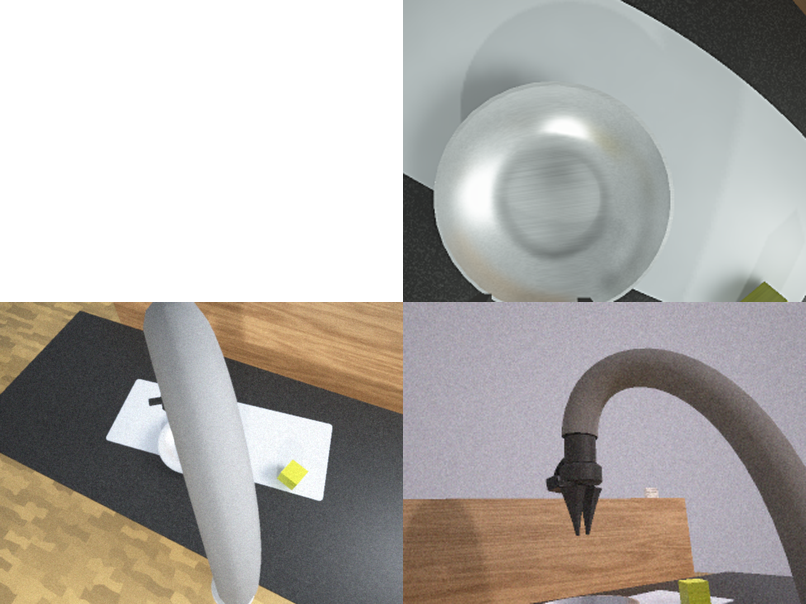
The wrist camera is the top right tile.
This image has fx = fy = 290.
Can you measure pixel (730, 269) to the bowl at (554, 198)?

Just about 19 cm.

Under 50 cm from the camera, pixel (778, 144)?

Yes

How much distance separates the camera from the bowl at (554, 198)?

Roughly 22 cm.

